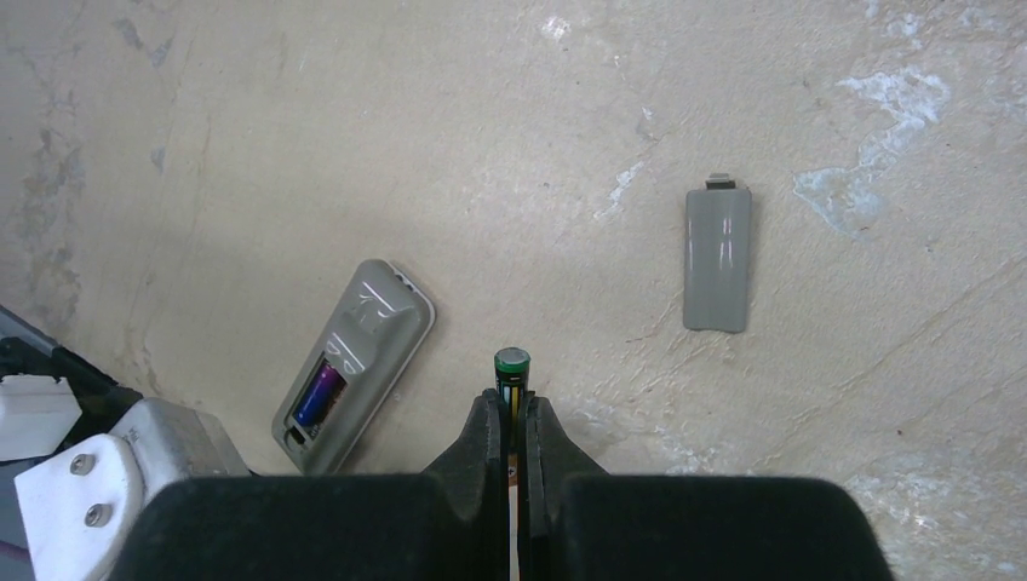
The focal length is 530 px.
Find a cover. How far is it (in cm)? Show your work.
Pixel: (717, 257)
Opposite edges: (715, 329), (719, 174)
Span in pixels = sqrt((719 - 715)^2 + (329 - 174)^2) = 155 px
True span: about 6.1 cm
Distance = focal length * true span / span in pixels = 530 * 6.1 / 155 = 20.9 cm
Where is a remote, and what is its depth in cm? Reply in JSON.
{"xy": [363, 343], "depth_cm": 26.8}
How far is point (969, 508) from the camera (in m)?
0.18
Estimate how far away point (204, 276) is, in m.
0.35
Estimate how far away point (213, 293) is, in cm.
35.0
